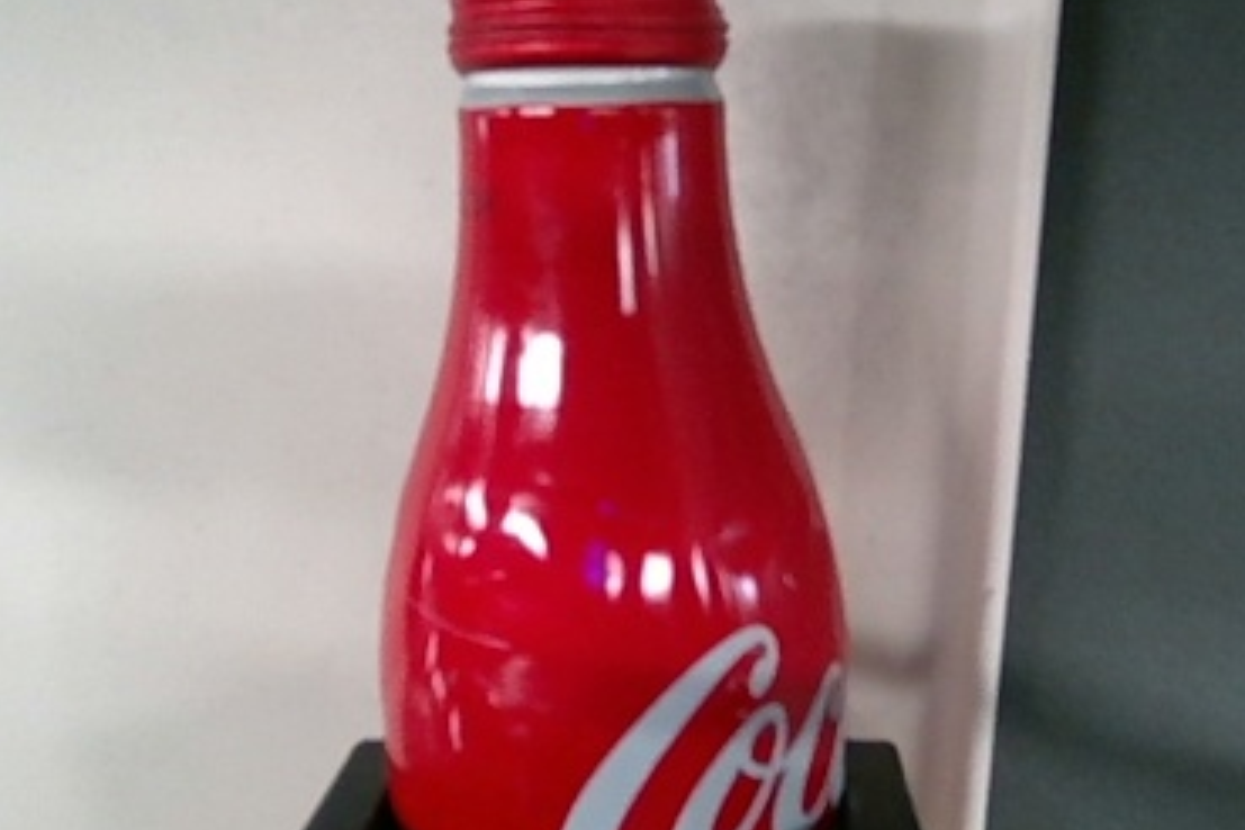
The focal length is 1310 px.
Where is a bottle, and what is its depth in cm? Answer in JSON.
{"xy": [612, 612], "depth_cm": 12.3}
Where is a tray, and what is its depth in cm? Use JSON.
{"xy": [25, 86], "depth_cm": 21.4}
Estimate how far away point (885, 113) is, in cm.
19.0
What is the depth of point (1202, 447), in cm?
18.6
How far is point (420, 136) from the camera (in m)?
0.20
